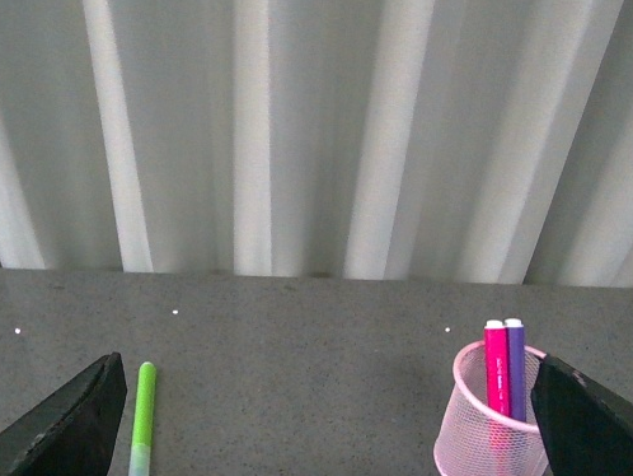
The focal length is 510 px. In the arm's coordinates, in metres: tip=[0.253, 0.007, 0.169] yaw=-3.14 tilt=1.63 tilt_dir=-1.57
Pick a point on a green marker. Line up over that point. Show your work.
Green marker: pixel (140, 427)
Where the gripper would land: below the image
Gap right in the image ≈ -0.118 m
Gap up in the image ≈ 0.241 m
Image right, in the arm's axes = (cos(yaw), sin(yaw)) = (cos(-3.14), sin(-3.14)) = (-1.000, -0.002)
Image up, in the arm's axes = (-sin(yaw), cos(yaw)) = (0.002, -1.000)
Move = gap right × image right + gap up × image up = -0.118 × (-1.000, -0.002) + 0.241 × (0.002, -1.000) = (0.118, -0.241) m
Goal = tip + move = (0.253, 0.007) + (0.118, -0.241) = (0.371, -0.234) m
Distance to move = √(0.118² + (-0.241)²) = 0.268 m
Already lined up (within 0.02 m)? 0.268 ≥ 0.02, so no
